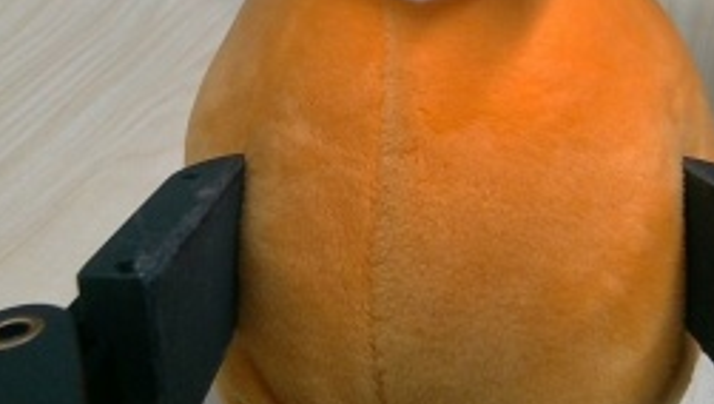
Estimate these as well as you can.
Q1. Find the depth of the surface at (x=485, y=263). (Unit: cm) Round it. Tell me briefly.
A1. Close to 7 centimetres.

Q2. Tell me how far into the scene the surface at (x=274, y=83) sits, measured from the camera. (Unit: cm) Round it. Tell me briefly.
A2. Estimated at 9 centimetres.

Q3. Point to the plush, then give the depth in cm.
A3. (x=439, y=240), 7 centimetres

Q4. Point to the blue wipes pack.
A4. I can't spot any blue wipes pack.

